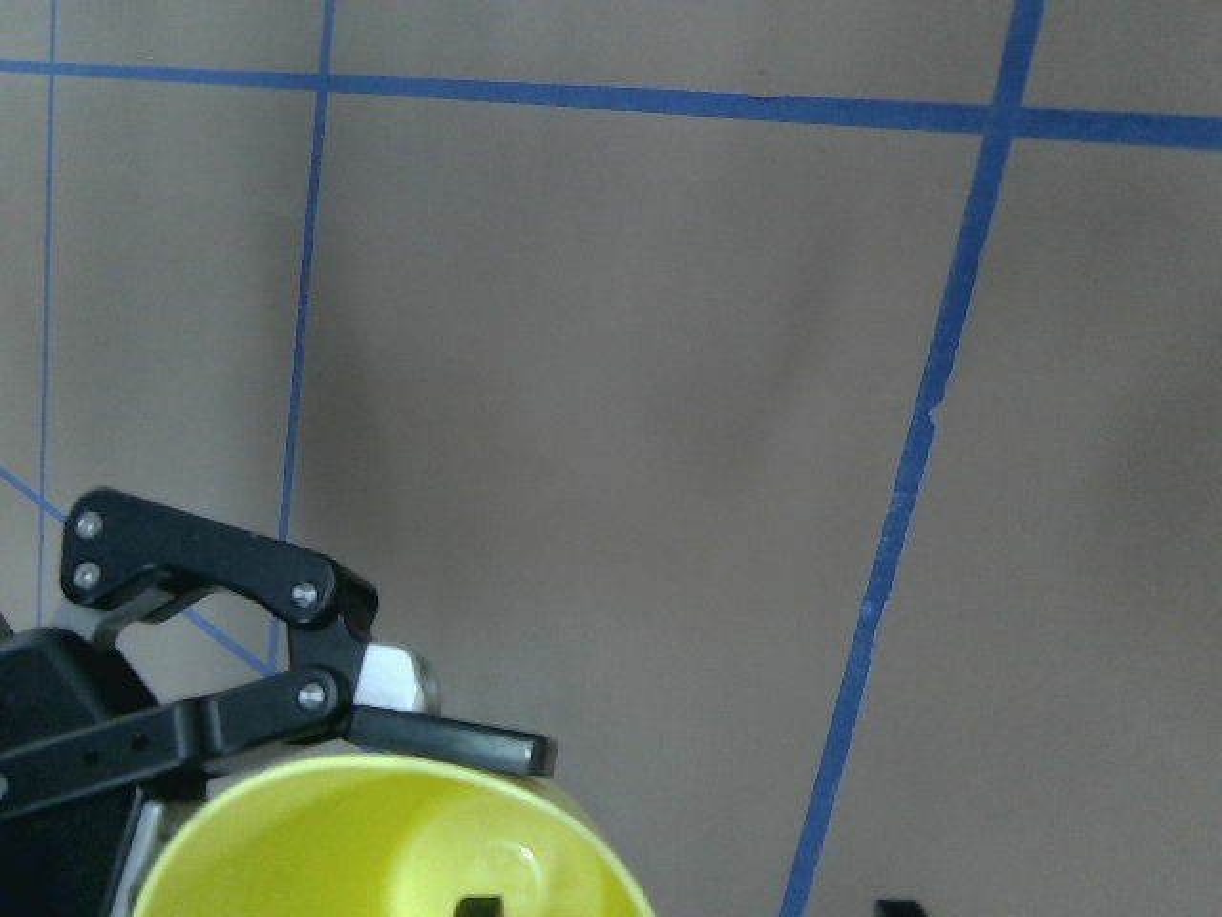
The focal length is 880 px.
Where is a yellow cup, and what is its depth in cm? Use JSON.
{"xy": [371, 835], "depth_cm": 20.3}
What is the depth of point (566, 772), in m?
0.47
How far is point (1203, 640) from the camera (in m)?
0.29
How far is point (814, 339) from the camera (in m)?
0.36
